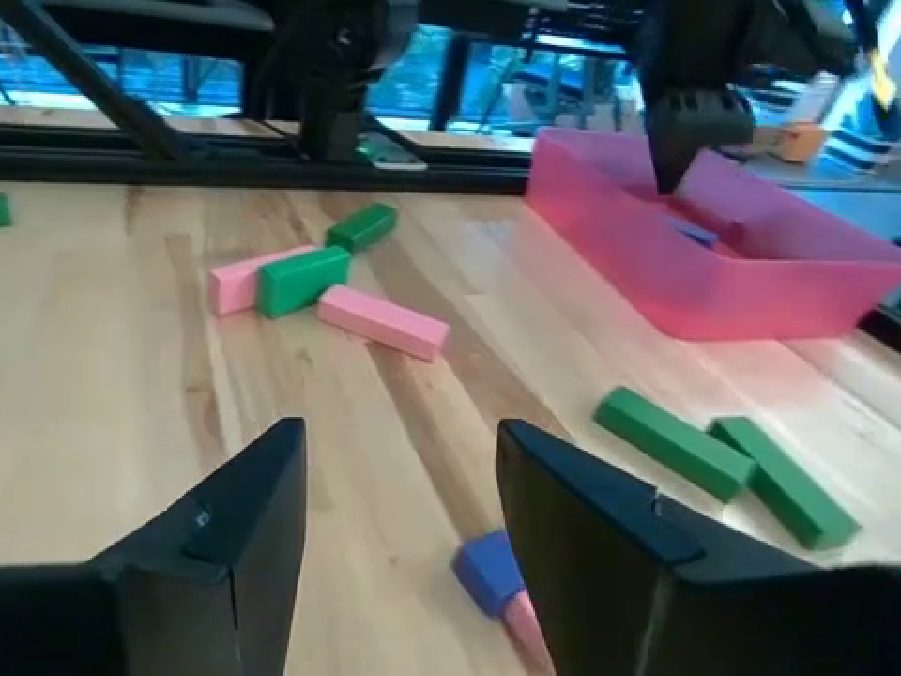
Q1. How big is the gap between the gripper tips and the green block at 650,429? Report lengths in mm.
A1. 244 mm

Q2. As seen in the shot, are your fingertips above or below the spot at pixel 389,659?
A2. above

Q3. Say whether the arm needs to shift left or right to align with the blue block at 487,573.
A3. right

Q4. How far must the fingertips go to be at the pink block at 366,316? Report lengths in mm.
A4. 248 mm

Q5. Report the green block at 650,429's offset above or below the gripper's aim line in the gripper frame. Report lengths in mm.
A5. 96 mm down

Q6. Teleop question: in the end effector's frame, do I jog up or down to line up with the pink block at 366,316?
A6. down

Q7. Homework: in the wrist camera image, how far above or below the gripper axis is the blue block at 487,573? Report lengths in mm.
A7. 104 mm down

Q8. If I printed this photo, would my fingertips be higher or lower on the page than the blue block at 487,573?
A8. higher

